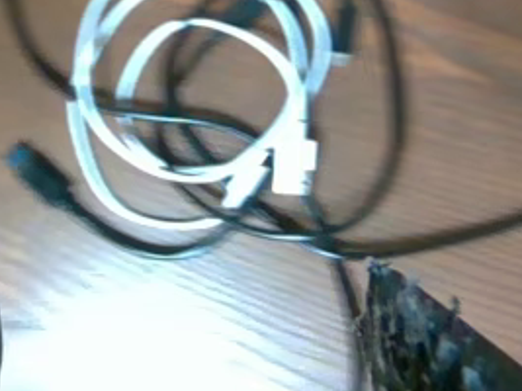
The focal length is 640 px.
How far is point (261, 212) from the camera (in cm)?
30.2
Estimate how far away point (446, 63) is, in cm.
28.5
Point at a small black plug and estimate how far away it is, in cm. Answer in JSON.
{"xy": [32, 167], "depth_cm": 33.6}
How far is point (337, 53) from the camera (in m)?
0.298
